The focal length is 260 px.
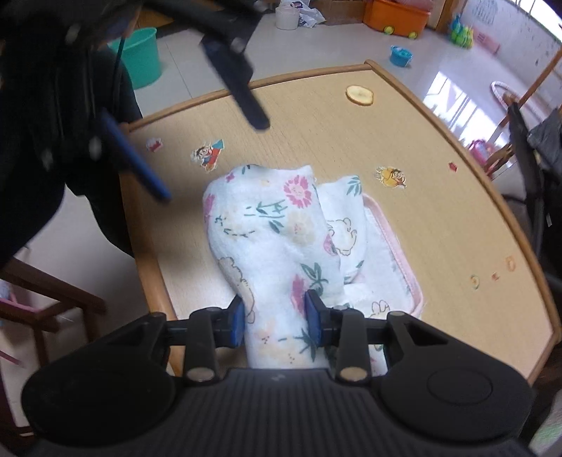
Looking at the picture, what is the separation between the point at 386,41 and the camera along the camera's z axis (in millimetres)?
1348

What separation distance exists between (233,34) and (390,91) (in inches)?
11.85

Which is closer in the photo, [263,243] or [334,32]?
[263,243]

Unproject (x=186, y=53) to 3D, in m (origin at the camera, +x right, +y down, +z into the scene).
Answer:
(-0.514, -1.030, 1.141)

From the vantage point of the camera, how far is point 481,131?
1036 millimetres

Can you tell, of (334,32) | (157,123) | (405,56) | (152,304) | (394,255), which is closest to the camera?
(152,304)

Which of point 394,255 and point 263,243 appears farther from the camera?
point 394,255

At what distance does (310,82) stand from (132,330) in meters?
0.340

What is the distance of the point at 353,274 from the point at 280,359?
0.084 metres

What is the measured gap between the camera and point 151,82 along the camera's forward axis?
3.310 feet

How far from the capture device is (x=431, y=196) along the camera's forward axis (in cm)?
23.6

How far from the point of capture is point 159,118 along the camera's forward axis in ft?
0.859

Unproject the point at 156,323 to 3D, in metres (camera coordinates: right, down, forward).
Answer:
(-0.044, 0.031, 0.083)

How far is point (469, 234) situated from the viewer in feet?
0.724

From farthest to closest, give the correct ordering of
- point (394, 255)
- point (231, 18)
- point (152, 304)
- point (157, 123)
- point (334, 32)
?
point (334, 32) → point (157, 123) → point (394, 255) → point (152, 304) → point (231, 18)

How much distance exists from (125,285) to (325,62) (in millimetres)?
1332

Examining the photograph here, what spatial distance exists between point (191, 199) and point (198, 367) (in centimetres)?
18.1

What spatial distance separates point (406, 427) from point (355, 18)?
2.223 m

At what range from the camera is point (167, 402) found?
0.042 meters

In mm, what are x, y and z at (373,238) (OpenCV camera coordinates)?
(77, 2, 199)

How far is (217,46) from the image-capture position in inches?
3.81

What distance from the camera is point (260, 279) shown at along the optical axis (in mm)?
131

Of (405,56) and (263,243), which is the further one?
(405,56)
